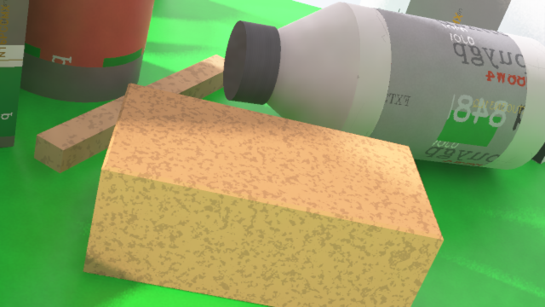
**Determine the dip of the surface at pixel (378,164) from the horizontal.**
about 0 degrees

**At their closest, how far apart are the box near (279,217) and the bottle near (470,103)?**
about 2.9 cm

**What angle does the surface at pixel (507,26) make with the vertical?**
about 0 degrees

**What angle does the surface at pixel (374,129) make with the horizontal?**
about 78 degrees

